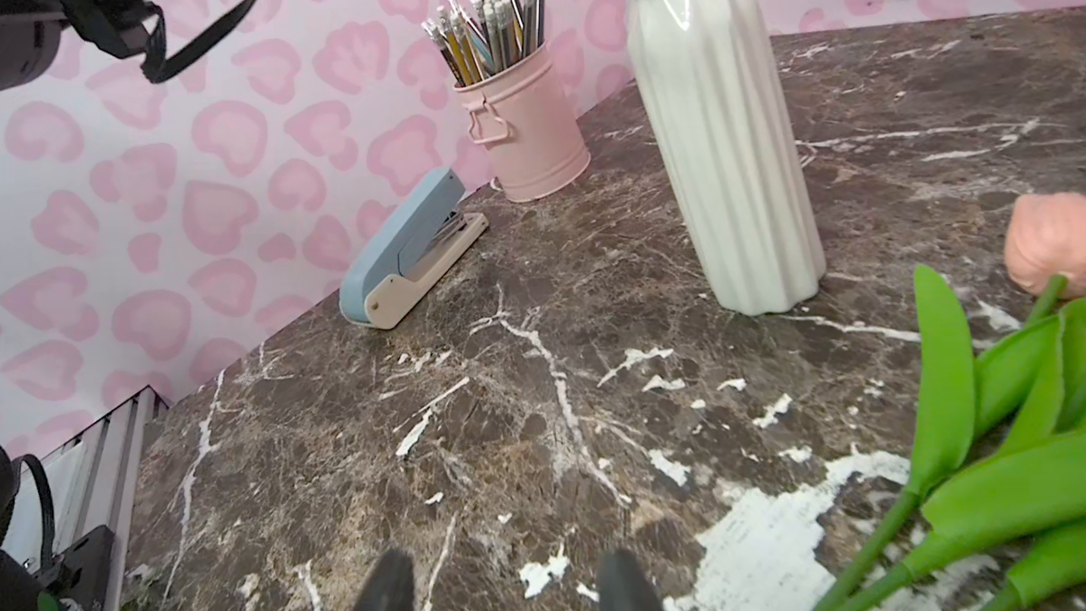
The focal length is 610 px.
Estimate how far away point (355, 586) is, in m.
0.292
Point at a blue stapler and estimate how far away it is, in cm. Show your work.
Position in the image: (425, 236)
Edge pixels: (351, 319), (464, 193)
Span in pixels = sqrt((464 - 351)^2 + (319 - 193)^2) = 169 px
True span: about 14.4 cm
Depth = focal length * true span / span in pixels = 610 * 14.4 / 169 = 52.0 cm
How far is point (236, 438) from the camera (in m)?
0.461
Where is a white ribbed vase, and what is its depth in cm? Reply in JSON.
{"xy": [697, 27], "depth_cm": 25.2}
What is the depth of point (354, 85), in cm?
66.4
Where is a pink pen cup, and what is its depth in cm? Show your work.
Position in the image: (521, 111)
Edge pixels: (499, 73), (555, 189)
Span in pixels = sqrt((555 - 499)^2 + (189 - 73)^2) = 129 px
True span: about 11.0 cm
Depth = focal length * true span / span in pixels = 610 * 11.0 / 129 = 52.0 cm
